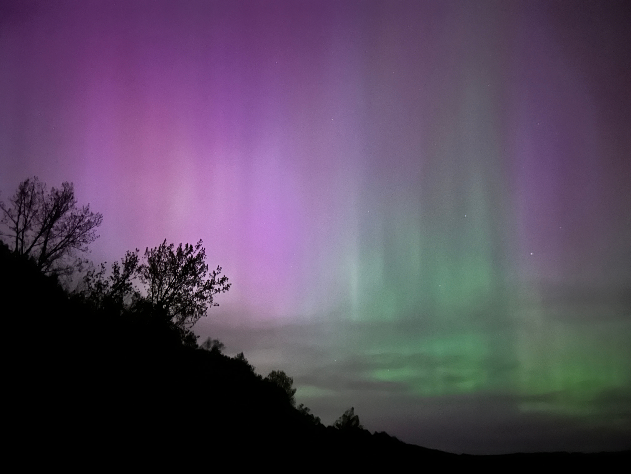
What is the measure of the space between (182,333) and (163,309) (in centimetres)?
322

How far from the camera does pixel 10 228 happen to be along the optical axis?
35.7 metres

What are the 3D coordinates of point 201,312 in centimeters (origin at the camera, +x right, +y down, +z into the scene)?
(-1235, 808, 4166)

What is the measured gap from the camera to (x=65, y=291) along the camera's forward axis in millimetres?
31484

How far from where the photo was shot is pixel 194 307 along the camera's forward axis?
4159cm

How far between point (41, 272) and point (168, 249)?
13.6 m

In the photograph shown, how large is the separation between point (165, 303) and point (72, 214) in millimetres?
13029

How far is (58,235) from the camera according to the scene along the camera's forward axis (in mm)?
38656

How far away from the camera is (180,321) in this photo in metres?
41.2

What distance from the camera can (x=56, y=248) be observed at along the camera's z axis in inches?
1503

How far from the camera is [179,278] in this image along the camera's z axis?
41.7 meters

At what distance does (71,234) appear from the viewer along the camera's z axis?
3922 cm

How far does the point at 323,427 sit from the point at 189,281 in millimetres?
20930

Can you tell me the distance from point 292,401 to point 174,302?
29.4m

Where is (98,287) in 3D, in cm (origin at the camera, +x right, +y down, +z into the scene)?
(-2064, 475, 3666)

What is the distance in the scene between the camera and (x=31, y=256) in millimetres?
35688

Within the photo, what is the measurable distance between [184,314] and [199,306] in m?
1.79

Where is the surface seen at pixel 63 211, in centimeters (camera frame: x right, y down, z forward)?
(-2542, -252, 3900)
